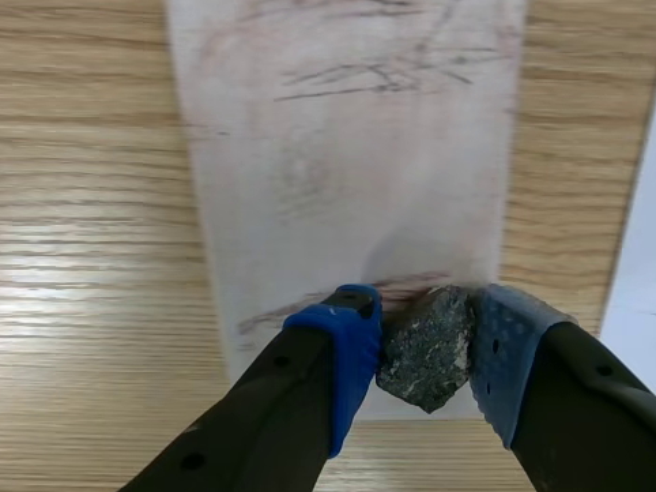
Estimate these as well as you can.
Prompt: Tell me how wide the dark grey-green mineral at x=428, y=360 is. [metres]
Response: 0.020 m

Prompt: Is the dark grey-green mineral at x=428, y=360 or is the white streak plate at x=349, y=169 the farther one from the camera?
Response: the dark grey-green mineral

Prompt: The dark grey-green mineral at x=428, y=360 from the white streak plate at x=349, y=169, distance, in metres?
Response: 0.051 m

